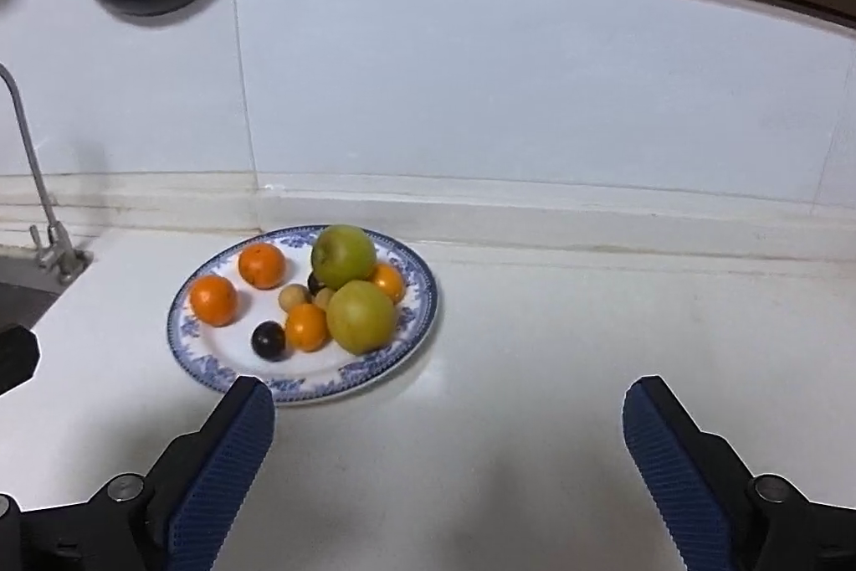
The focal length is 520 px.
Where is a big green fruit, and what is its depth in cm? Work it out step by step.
Position in the image: (345, 252)
Edges: (311, 265), (374, 243)
Span in the image = √((374 - 311)² + (265 - 243)²) = 67 px
Real span ≈ 4.9 cm
Distance from the camera = focal length · real span / span in the image = 520 · 4.9 / 67 = 38.0 cm
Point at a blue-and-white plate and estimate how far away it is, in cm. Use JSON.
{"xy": [215, 354], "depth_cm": 33.8}
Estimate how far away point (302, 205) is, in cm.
47.9
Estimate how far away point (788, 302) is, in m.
0.403
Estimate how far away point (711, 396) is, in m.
0.317
